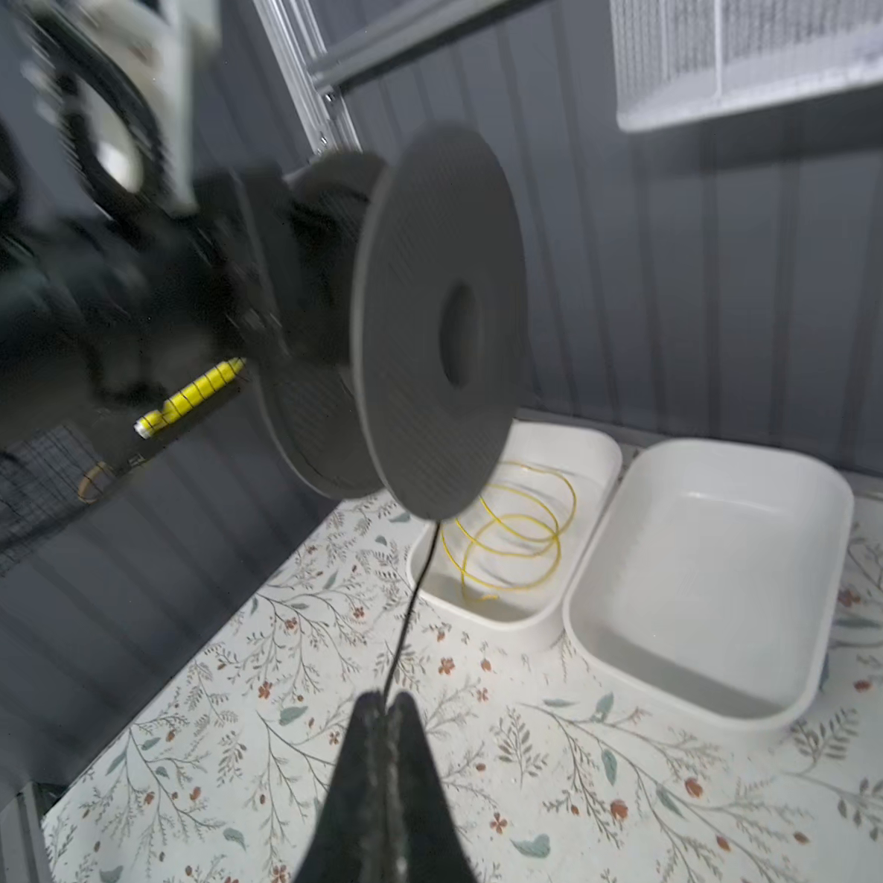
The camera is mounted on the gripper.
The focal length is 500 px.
Prompt: Tell me the gap between the fingertips and the spool @ column 441, row 324.
A: 12.8 inches B: 8.0 inches
Response: B

